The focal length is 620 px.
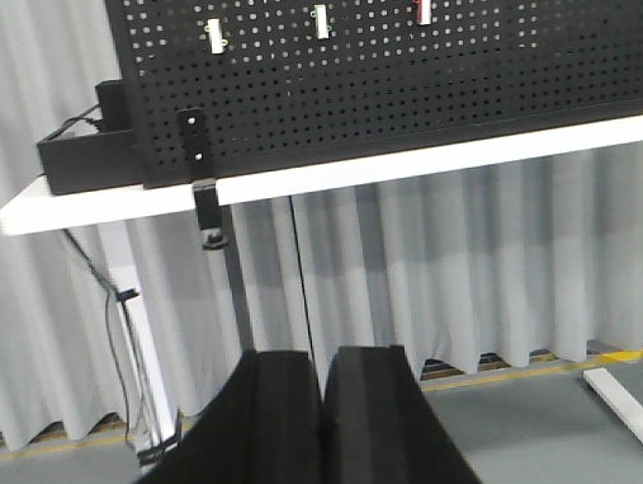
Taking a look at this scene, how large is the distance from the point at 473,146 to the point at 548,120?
0.111 meters

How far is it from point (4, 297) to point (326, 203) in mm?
834

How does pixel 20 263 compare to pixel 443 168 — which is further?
pixel 20 263

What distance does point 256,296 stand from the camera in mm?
1579

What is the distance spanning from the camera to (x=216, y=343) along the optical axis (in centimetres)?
165.2

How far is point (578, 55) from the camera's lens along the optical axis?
0.808 m

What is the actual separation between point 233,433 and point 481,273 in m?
1.641

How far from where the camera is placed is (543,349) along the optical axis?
1778mm

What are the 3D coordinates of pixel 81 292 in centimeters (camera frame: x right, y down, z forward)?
(-60.3, 12.8, 158.2)

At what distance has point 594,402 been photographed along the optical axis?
5.251ft

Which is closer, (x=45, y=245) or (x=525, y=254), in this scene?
(x=45, y=245)

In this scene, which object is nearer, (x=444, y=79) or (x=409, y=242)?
(x=444, y=79)

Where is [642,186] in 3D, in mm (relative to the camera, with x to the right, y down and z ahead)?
(803, -140, 1577)

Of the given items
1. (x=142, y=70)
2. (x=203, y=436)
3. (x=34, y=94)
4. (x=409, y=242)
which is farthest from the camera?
(x=409, y=242)

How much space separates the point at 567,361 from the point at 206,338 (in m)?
0.991

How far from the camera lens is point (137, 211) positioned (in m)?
0.781

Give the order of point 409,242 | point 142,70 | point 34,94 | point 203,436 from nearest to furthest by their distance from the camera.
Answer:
point 203,436 → point 142,70 → point 34,94 → point 409,242

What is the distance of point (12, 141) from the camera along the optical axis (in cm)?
146.5

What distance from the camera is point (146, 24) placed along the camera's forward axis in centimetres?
73.2

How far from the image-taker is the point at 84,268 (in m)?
1.530

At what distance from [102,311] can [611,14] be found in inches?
50.68

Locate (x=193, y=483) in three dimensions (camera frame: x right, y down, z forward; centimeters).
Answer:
(-1.6, 3.0, 7.8)

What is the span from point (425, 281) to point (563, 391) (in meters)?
0.458
